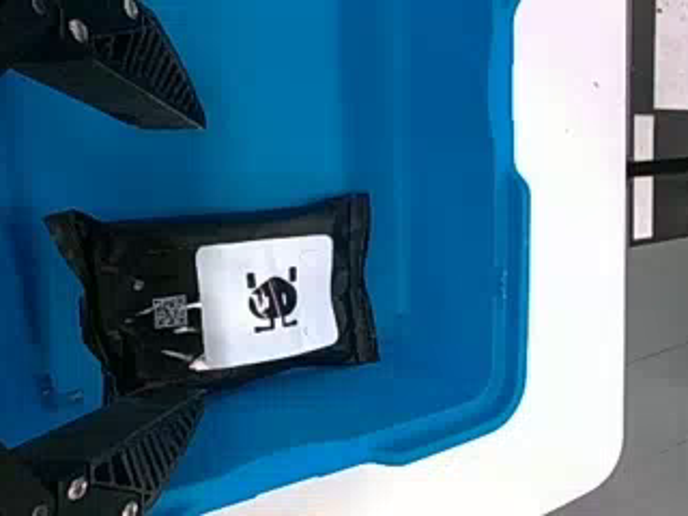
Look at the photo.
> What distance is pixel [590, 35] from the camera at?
Roughly 0.320m
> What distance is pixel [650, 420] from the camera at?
Roughly 1.661m
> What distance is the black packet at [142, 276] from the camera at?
Roughly 0.201m
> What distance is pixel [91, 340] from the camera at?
Roughly 0.196m
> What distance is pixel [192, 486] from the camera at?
Roughly 0.169m
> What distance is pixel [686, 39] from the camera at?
Roughly 1.534m
